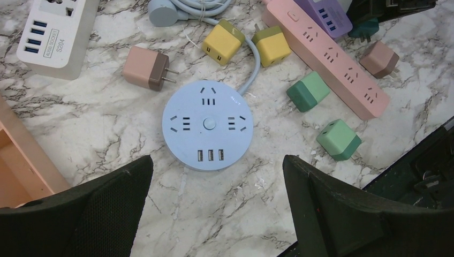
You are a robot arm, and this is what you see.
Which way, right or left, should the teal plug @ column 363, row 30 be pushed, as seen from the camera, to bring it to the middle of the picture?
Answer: Left
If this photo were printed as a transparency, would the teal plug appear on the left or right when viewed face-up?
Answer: Right
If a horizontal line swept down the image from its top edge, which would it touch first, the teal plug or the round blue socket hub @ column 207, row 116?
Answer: The teal plug
